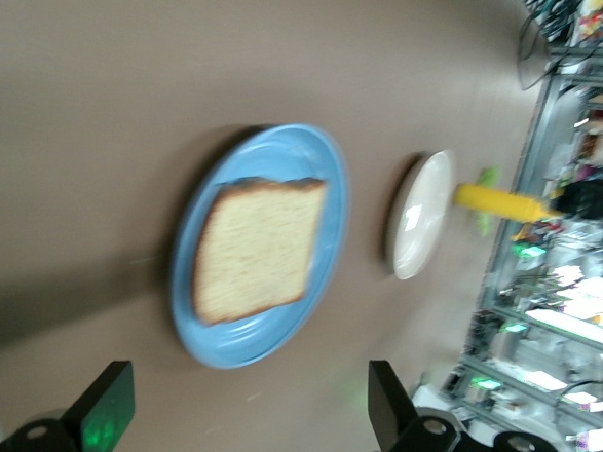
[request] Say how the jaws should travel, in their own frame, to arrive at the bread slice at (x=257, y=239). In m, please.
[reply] You'd move 0.005 m to the left, 0.034 m up and 0.139 m forward.
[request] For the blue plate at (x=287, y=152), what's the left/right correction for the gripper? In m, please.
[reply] About 0.017 m to the right, I think.
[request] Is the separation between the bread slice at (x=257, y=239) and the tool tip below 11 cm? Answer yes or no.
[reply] No.
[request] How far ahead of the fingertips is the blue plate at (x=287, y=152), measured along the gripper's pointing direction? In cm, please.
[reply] About 16.5 cm along the axis.
